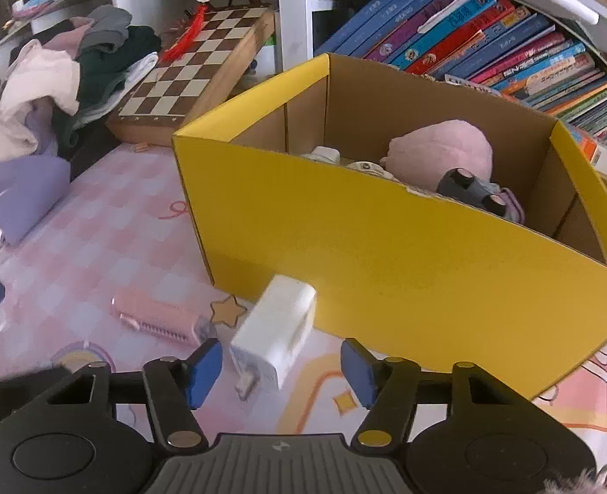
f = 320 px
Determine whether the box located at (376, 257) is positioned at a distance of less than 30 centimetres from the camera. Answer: yes
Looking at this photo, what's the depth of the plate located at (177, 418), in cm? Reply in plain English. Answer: I can't see the plate here.
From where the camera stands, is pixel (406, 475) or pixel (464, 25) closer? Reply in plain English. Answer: It looks like pixel (406, 475) is nearer.
